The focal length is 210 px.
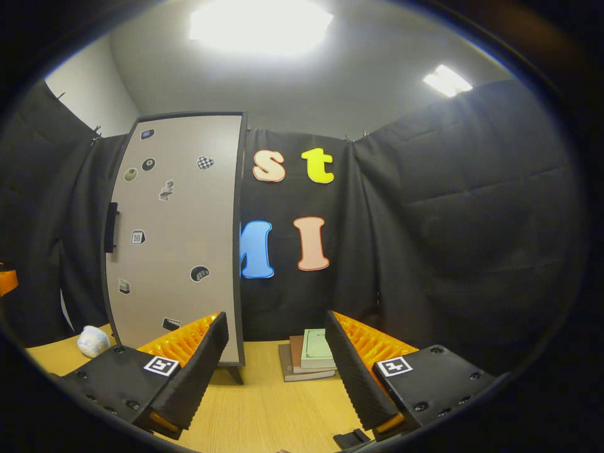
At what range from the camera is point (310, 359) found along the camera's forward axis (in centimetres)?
49.9

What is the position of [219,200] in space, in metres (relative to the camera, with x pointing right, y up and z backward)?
(-0.215, 0.079, -0.489)

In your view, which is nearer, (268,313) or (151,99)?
(268,313)

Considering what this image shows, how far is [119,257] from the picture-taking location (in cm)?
39.6

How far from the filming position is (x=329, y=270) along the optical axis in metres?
1.067

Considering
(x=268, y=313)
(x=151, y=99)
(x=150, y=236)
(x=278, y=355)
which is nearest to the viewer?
(x=150, y=236)

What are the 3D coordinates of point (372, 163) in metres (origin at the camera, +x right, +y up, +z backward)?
(0.411, 0.402, -1.047)

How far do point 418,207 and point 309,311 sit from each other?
80.0 centimetres

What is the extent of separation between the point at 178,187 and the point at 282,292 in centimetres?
78.7

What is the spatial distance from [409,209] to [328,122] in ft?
6.253

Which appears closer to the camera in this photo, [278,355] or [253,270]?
[278,355]

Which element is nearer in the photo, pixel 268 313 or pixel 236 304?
pixel 236 304

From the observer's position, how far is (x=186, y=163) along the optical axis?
18.97 inches

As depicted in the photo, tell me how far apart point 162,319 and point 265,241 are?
2.420 ft

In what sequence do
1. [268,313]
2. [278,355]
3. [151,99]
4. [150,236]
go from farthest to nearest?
[151,99]
[268,313]
[278,355]
[150,236]

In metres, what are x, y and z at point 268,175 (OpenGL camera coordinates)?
(-0.207, 0.364, -1.217)

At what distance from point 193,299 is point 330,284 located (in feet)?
2.517

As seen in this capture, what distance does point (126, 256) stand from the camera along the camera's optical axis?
1.326 feet

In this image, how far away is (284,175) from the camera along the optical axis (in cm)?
122.7

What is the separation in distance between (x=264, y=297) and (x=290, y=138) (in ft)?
3.913

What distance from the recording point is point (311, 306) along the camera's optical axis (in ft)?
3.291

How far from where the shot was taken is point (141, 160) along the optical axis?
17.46 inches

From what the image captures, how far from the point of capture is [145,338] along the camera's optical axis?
0.354 m
